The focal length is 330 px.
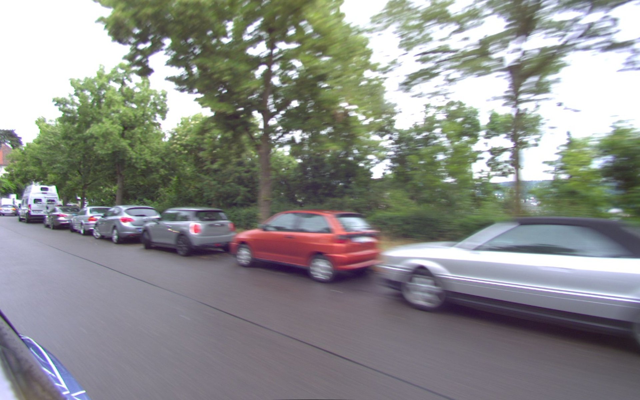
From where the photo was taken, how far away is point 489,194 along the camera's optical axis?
1614 cm

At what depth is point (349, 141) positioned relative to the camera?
1194 centimetres

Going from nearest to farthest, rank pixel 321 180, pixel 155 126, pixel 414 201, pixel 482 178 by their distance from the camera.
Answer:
pixel 482 178, pixel 414 201, pixel 321 180, pixel 155 126

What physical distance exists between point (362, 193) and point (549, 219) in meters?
11.7

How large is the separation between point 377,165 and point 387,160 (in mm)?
572

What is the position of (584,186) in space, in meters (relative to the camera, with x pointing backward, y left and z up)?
(-13.16, -10.66, 0.46)

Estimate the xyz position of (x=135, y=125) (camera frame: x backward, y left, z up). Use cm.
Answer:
(-2021, 1094, 431)

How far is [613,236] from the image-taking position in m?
3.53

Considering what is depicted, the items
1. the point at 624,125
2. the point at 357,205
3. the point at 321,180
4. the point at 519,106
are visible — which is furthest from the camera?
the point at 321,180

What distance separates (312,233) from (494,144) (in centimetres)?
1649

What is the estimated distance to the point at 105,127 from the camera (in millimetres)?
17102

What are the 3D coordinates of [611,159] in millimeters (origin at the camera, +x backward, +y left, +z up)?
(-11323, -10105, 1294)

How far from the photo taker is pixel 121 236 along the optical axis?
12.5m

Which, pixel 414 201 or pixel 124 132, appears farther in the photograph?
pixel 124 132

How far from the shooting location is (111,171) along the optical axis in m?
21.9

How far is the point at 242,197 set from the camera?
18594mm

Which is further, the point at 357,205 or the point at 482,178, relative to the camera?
the point at 357,205

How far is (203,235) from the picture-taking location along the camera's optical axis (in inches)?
381

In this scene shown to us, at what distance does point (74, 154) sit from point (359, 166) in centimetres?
2297

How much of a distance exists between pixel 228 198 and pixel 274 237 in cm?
1354

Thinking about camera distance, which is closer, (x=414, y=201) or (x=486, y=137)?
(x=414, y=201)

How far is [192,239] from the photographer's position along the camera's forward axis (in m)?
9.41

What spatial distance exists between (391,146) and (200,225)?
9.43 m
